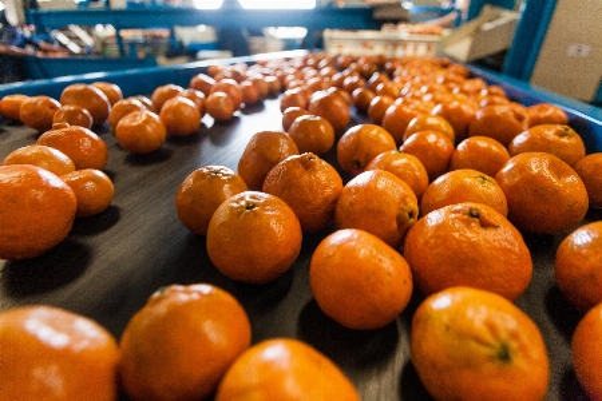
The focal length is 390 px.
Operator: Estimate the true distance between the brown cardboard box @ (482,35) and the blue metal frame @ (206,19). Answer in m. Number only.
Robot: 1.34
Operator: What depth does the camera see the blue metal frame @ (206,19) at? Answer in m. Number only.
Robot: 1.95
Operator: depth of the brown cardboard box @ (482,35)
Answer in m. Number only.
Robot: 1.84
